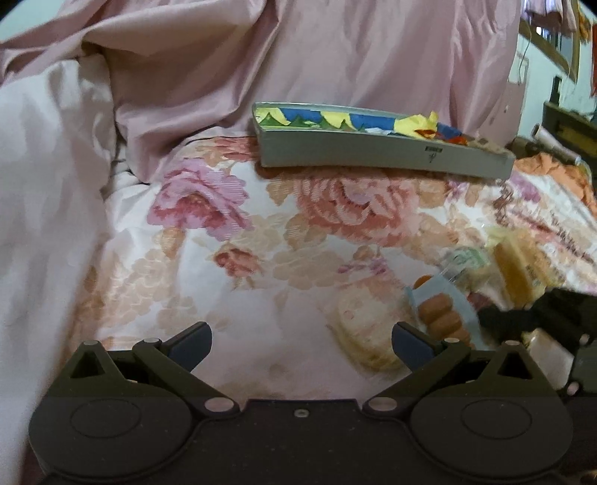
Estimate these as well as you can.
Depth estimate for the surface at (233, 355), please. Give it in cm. Depth: 17.3 cm.
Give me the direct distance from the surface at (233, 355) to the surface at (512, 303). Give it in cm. Close to 26.3 cm.
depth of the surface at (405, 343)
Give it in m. Around 0.118 m.
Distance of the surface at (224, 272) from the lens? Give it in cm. Depth: 22.3 cm.
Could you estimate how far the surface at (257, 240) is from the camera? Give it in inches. About 10.6 in from the camera.
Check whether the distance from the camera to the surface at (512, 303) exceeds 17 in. no
